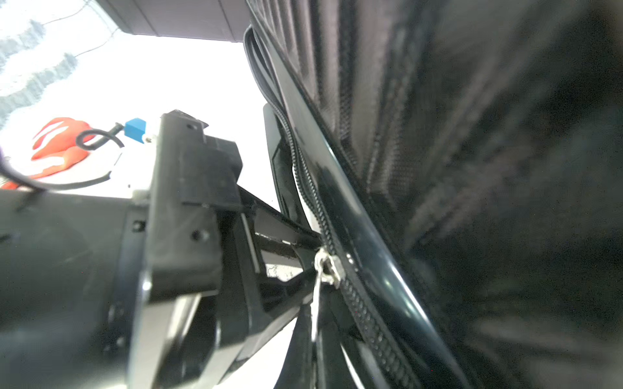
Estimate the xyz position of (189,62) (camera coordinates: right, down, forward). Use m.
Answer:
(-0.209, -0.213, 0.383)

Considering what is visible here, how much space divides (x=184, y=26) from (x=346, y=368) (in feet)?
1.731

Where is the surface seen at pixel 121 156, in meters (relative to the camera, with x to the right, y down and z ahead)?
(-0.251, -0.045, 0.294)

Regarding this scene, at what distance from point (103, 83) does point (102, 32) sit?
162 millimetres

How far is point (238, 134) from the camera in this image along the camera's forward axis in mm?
287

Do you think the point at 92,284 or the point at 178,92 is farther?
the point at 178,92

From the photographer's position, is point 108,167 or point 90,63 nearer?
point 108,167

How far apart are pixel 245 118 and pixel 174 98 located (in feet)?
0.447

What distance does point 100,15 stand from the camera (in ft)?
1.458

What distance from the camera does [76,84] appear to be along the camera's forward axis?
398 millimetres

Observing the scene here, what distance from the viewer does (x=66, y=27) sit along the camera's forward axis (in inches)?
16.40

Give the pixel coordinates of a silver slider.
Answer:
[328,266]

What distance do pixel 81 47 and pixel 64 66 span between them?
0.160 ft

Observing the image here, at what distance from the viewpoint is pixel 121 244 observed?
62mm

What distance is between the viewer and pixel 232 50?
1.255 ft

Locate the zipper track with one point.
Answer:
(357, 303)

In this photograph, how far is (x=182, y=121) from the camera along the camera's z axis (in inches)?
2.98

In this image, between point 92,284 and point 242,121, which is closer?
point 92,284

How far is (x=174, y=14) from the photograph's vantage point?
38.2 cm
